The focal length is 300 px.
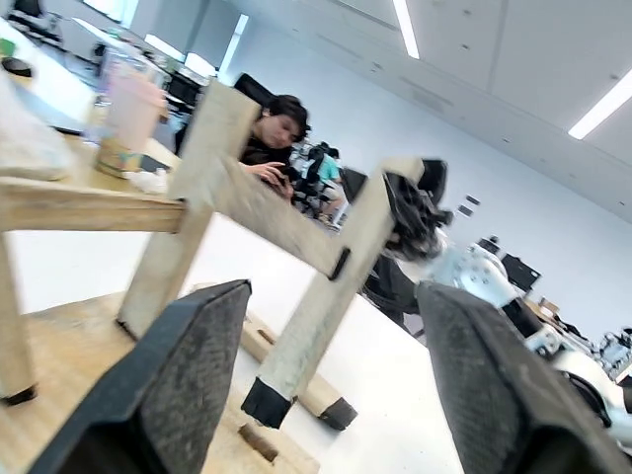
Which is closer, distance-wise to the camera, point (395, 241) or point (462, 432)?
point (462, 432)

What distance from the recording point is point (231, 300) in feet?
0.276

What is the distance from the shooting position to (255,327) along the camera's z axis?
1.169 feet

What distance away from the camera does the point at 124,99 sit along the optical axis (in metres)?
0.519

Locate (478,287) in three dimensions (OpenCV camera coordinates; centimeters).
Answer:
(16.9, 3.1, 33.0)

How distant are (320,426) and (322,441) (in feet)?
0.057

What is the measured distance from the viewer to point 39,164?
0.402 meters

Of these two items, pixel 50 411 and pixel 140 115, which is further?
pixel 140 115

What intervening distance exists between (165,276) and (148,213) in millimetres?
58

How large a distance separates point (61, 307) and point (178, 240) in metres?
0.107

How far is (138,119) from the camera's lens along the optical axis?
0.543 metres

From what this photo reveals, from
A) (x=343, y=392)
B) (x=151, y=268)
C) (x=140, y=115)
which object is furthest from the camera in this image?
(x=140, y=115)

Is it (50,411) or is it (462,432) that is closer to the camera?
(462,432)

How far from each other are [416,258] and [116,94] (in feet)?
1.878

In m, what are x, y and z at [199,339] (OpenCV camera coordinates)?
(-0.028, 0.018, 0.066)

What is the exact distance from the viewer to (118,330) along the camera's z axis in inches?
9.67

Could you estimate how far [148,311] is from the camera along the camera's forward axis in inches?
9.61

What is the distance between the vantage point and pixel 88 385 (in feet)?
0.653

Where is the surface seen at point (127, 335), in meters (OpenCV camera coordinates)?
(-0.162, 0.062, 0.247)

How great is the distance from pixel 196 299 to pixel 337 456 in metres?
0.293

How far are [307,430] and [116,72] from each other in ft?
2.097

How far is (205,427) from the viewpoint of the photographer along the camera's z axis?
69 mm

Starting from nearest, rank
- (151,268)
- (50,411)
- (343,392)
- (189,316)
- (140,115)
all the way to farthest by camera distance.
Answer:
(189,316)
(50,411)
(151,268)
(343,392)
(140,115)
